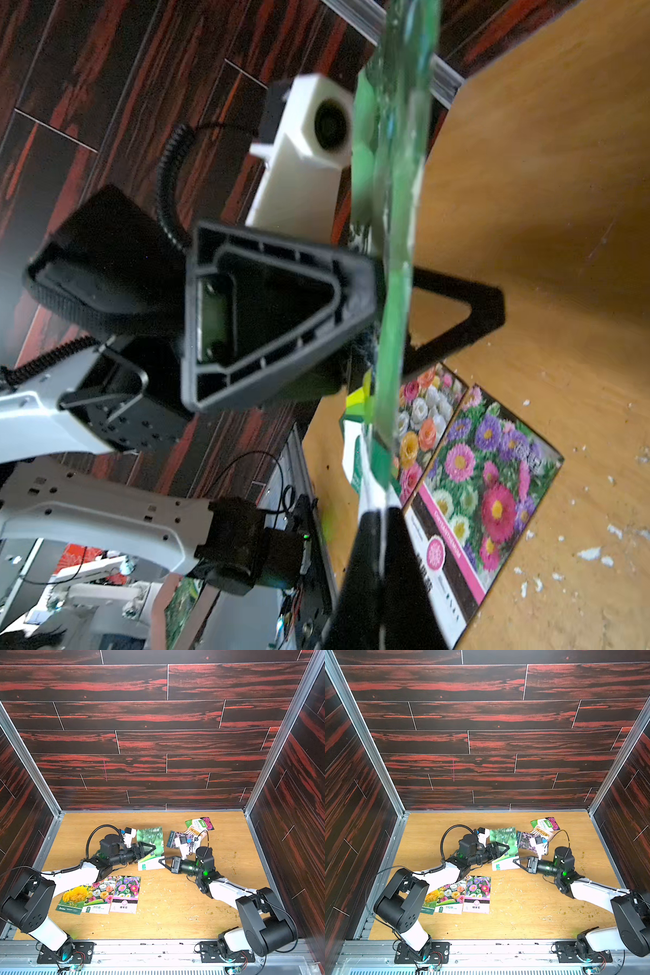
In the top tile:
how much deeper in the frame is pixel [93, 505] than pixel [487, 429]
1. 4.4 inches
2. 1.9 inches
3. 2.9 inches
1
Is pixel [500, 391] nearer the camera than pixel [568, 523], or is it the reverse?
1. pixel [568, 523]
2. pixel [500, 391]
1
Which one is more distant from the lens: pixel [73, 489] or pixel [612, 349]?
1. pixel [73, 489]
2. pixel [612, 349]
1
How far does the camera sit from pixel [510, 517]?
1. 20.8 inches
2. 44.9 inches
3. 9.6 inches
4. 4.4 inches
3
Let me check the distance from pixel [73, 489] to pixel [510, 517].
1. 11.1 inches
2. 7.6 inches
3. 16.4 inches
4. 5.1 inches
3
